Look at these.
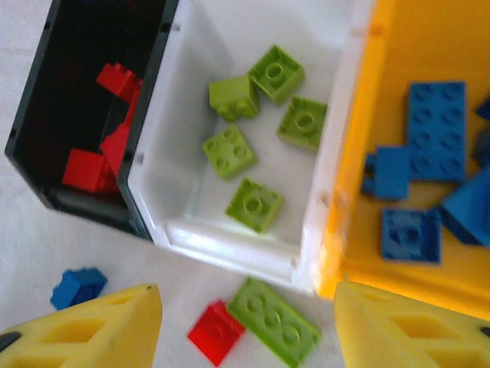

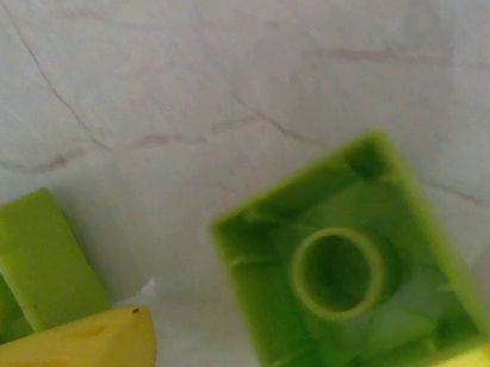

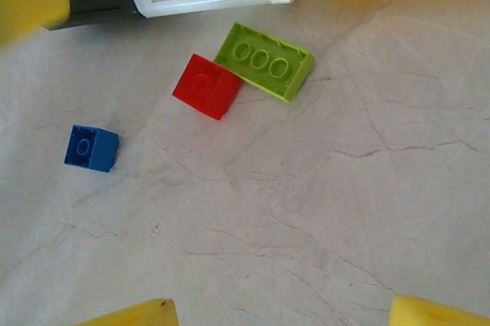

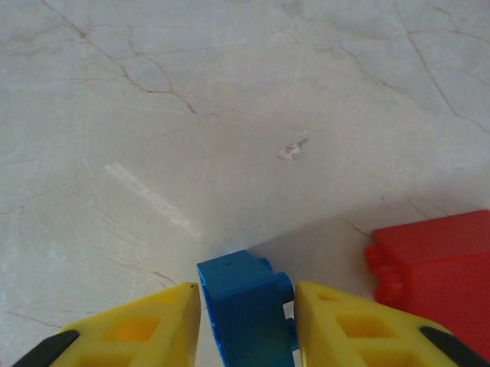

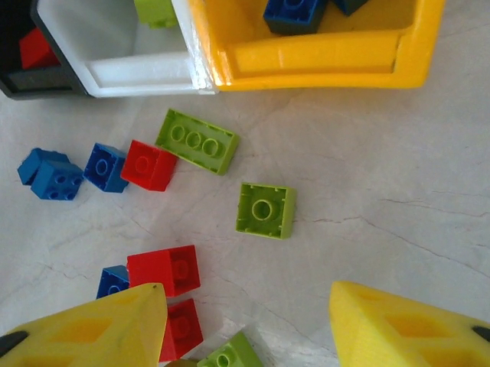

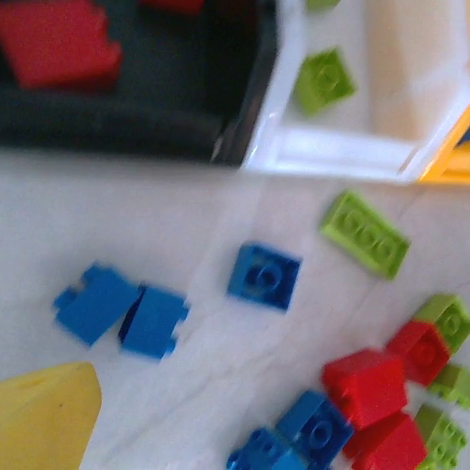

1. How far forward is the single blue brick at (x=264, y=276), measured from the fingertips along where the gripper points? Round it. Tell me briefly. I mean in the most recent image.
Something like 11 cm.
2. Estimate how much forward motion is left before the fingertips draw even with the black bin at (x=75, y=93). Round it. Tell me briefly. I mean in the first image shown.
20 cm from the fingertips.
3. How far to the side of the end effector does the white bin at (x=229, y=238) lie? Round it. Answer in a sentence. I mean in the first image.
That's 1 cm left.
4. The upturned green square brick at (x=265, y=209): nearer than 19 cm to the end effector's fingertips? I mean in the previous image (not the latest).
Yes.
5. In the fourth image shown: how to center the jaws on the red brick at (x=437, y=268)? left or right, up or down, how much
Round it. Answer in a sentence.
Jog 5 cm right and 2 cm up.
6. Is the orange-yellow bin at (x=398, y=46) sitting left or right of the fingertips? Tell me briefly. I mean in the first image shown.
Easy: right.
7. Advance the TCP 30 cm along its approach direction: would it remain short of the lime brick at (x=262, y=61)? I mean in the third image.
No.
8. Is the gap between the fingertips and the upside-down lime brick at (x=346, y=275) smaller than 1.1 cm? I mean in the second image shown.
No.
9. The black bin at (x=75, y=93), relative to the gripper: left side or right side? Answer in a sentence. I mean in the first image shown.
For the black bin at (x=75, y=93), it's left.
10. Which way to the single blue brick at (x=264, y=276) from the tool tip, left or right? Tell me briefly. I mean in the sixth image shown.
Left for the single blue brick at (x=264, y=276).
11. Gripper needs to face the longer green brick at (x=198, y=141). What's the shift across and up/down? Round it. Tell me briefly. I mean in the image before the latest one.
3 cm left and 0 cm up, then it's aligned.
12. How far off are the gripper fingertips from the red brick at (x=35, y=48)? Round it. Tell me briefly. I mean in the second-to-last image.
Around 32 cm, I'd say.
